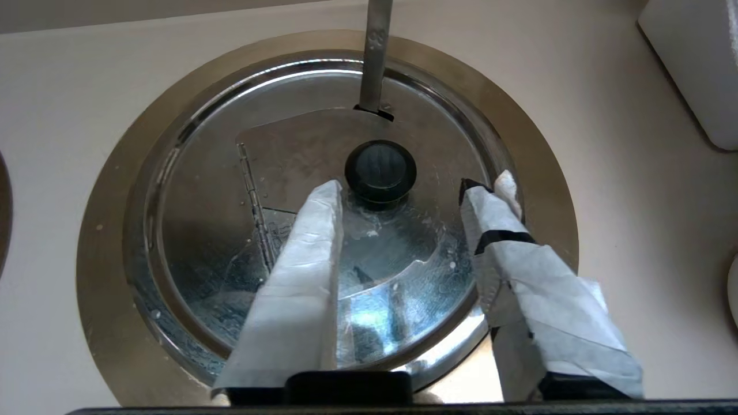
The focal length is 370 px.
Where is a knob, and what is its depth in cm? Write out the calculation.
Position in the image: (380, 170)
Edges: (354, 193), (407, 151)
Span in pixels = √((407 - 354)² + (193 - 151)²) = 68 px
True span ≈ 4.3 cm
Depth = focal length · true span / span in pixels = 370 · 4.3 / 68 = 23.4 cm
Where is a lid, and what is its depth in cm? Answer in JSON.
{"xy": [202, 230], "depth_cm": 22.7}
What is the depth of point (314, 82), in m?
0.285
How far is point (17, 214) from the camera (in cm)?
23.6
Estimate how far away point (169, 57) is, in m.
0.298
